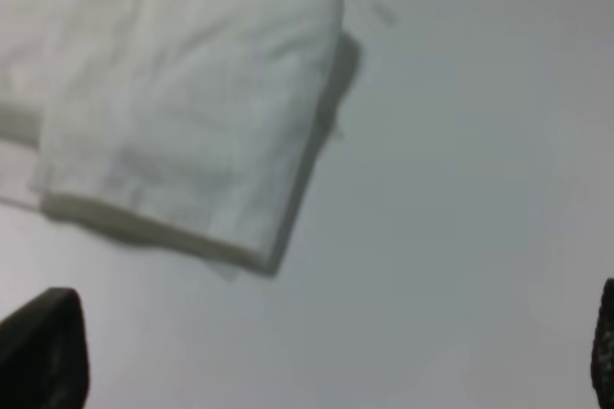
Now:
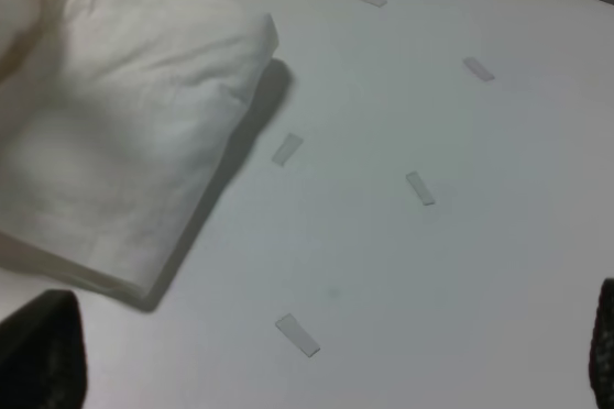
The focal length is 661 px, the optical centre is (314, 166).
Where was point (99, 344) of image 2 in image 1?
hidden
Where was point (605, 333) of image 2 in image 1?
on the gripper
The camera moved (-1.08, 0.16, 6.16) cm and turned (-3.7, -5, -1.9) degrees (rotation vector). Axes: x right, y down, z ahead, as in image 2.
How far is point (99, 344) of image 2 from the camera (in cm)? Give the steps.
Same point in image 1: hidden, so can't triangulate
Depth: about 35.3 cm
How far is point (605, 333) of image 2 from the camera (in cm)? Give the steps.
Same point in image 1: it moves with the camera, so can't triangulate
Depth: about 11.4 cm
